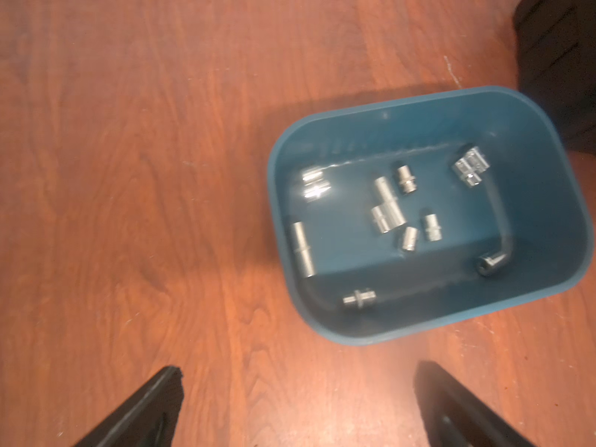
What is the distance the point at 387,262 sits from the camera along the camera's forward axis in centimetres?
24.1

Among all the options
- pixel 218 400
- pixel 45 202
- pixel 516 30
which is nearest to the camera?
pixel 218 400

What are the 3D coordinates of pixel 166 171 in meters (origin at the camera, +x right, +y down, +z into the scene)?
(-0.131, -0.049, 0.254)

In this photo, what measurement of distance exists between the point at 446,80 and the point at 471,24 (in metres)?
0.088

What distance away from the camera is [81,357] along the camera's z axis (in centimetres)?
21.8

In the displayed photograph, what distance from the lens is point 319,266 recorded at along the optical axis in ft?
0.778

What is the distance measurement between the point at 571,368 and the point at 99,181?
19.19 inches

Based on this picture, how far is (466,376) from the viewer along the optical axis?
0.228m

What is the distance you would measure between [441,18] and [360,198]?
9.74 inches

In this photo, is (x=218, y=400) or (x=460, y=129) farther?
(x=460, y=129)

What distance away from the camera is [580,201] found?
7.78 inches

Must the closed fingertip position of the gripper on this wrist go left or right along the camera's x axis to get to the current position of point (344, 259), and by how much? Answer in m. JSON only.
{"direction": "right", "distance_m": 0.043}

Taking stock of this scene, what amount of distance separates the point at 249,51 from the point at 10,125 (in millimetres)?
250

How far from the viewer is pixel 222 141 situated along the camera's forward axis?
0.263 metres

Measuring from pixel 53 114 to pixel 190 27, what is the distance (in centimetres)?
16.6

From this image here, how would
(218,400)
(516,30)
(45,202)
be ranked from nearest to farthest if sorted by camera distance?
(218,400)
(45,202)
(516,30)

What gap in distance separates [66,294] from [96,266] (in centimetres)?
3.2

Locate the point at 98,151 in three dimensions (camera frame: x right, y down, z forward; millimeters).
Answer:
(-199, -68, 255)

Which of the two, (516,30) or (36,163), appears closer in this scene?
(36,163)

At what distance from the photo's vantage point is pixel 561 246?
0.208m

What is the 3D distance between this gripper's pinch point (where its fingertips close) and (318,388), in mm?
154

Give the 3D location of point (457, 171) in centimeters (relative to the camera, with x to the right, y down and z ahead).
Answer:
(16.9, -5.1, 26.2)

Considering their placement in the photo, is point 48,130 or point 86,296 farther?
point 48,130

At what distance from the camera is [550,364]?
23.2 centimetres

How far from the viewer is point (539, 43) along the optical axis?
26.8 cm

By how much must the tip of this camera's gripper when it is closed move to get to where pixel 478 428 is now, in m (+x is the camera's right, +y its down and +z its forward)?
(0.044, -0.003, -0.033)

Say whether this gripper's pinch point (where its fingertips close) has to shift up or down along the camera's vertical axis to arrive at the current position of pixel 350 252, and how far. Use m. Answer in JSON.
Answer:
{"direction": "up", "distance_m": 0.025}
